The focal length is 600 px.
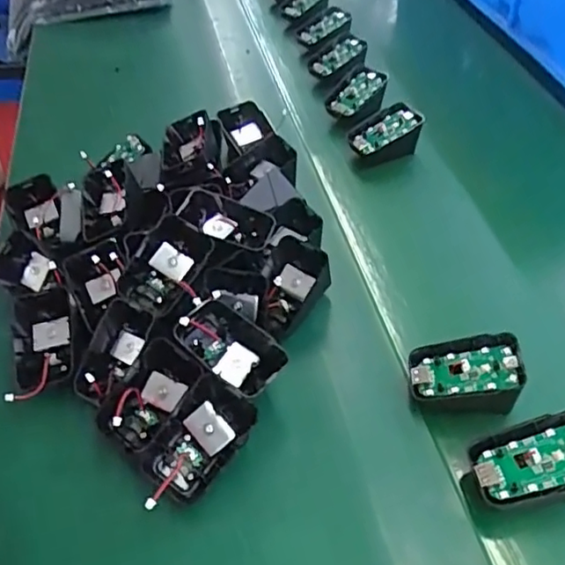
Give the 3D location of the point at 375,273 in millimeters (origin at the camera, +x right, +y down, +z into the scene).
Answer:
(75, -8, 487)

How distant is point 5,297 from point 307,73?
453 mm

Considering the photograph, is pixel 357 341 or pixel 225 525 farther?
pixel 357 341

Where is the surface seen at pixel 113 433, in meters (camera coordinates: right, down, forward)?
(-0.105, 0.094, 0.372)

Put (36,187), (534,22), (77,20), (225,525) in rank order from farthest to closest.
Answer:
(77,20) → (534,22) → (36,187) → (225,525)

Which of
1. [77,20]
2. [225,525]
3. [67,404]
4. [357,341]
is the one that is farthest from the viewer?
[77,20]

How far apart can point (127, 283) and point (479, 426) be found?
253mm

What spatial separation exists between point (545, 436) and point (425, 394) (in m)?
0.073

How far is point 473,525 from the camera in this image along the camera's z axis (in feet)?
1.098

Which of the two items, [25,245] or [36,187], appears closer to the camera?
[25,245]

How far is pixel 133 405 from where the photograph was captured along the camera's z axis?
386mm

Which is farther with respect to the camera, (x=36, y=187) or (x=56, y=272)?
(x=36, y=187)

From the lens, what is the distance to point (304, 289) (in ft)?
1.437

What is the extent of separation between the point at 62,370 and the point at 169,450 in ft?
0.354

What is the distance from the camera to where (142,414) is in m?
0.383

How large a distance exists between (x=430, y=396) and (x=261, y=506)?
0.126m

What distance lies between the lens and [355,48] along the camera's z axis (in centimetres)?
71.1

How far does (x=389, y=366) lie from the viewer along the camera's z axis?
42.2cm

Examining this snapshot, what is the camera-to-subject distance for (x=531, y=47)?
0.736 m

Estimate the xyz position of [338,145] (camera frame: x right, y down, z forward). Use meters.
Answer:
(0.058, -0.143, 0.628)

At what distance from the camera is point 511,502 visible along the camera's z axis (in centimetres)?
33.2

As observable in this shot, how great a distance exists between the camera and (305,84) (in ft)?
2.422

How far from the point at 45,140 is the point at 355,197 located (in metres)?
0.650
